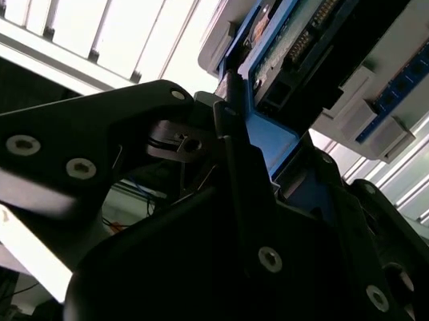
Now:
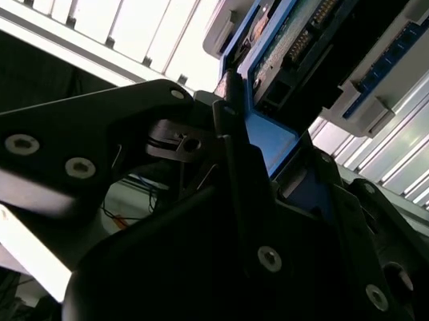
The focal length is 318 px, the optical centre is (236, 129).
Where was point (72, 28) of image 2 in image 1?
[50, 40]
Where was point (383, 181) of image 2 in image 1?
[398, 205]
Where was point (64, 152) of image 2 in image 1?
on the gripper
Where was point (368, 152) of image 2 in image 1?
[382, 174]
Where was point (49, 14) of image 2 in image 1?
[23, 25]
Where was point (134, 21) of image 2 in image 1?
[120, 32]
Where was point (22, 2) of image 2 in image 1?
out of view
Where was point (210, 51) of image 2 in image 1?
[206, 67]
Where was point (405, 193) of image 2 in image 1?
[421, 218]
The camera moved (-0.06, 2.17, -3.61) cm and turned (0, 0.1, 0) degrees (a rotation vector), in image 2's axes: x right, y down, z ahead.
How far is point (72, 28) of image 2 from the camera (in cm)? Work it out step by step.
Match in image 1: (50, 40)
Lens distortion: small
With the camera's turn undone = (50, 40) rotated by (0, -0.1, 0) degrees = (49, 40)
Disparity in x = 49 - 72 = -23 px
Pixels from centre = 49 - 236 = -187 px
Depth = (focal length * move right - pixels from centre * move ahead) / disparity = (318 * (-0.06) - (-187) * (-3.61)) / (-23) = (-19.08 - 675.07) / (-23) = -694.15 / (-23) = 30.2 cm
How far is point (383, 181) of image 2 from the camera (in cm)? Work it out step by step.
Match in image 1: (398, 205)
Lens distortion: small
With the camera's turn undone = (398, 205) rotated by (0, -0.1, 0) degrees = (397, 205)
Disparity in y = 205 - 181 = 24 px
Pixels from centre = 205 - 129 = 76 px
Depth = (focal length * move down - pixels from centre * move ahead) / disparity = (318 * 2.17 - 76 * (-3.61)) / 24 = (690.06 - (-274.36)) / 24 = 964.42 / 24 = 40.2 cm
